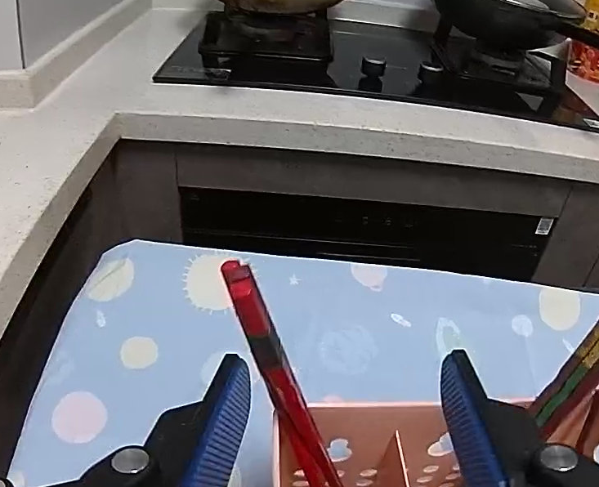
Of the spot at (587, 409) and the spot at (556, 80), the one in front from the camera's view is the spot at (587, 409).
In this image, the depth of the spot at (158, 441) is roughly 9.0 cm.
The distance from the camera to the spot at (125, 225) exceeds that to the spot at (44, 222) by 29.1 cm.
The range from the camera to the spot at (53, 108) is 61.7 cm.
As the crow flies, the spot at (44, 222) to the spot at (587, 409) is 47.5 cm.
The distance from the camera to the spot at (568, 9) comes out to 73.7 cm.
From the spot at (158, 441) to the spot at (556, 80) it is 93.4 cm.
